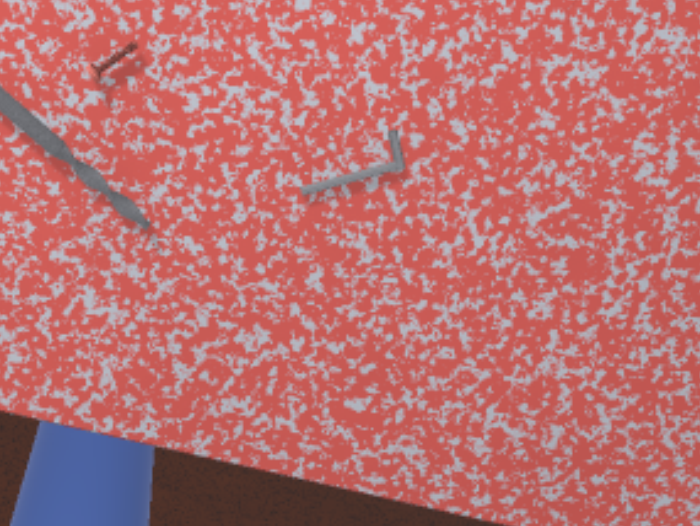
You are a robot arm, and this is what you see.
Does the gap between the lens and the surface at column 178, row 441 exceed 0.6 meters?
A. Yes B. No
B. No
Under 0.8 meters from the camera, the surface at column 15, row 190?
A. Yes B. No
A. Yes
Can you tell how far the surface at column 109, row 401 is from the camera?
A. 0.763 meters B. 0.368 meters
B. 0.368 meters
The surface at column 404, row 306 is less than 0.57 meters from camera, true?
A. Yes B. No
A. Yes
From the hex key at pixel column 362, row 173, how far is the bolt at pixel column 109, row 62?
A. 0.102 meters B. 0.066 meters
A. 0.102 meters
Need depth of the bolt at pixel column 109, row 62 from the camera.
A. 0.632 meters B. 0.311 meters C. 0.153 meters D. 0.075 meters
B. 0.311 meters
